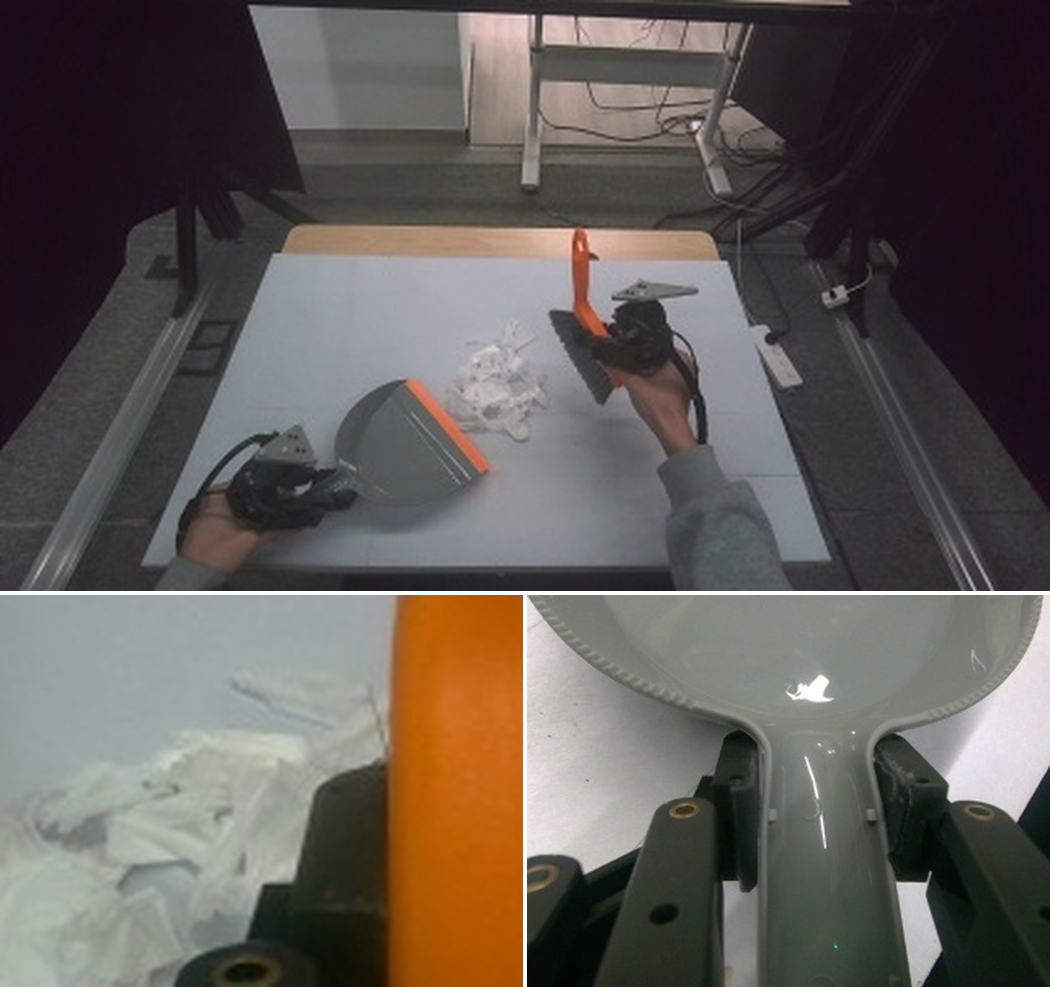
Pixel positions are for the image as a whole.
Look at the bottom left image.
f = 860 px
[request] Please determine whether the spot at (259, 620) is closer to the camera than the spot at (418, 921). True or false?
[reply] False.
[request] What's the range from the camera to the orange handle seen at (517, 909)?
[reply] 0.071 m.
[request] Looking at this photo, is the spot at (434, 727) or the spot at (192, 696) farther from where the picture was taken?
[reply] The spot at (192, 696).
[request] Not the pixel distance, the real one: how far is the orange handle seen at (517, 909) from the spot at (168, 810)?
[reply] 0.189 m.
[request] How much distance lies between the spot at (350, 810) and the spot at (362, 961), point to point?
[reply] 0.023 m.
